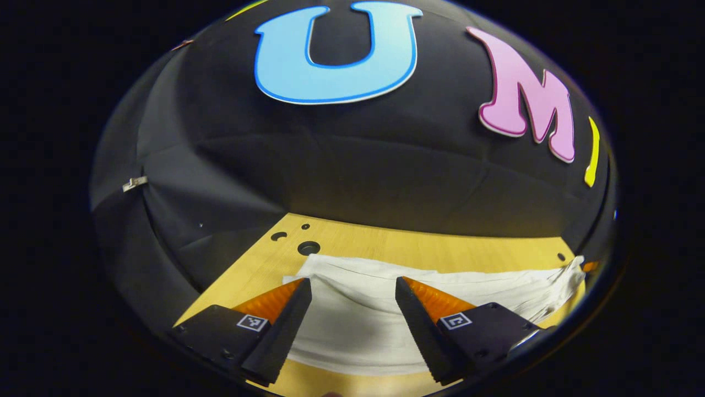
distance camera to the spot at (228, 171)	0.407 m
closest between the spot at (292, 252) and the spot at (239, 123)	the spot at (239, 123)
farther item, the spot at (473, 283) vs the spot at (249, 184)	the spot at (249, 184)
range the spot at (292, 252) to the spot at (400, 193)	0.289 m
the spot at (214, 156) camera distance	0.370 m
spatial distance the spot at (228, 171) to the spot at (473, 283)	0.684 m
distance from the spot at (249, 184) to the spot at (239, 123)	0.210 m
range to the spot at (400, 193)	0.364 m
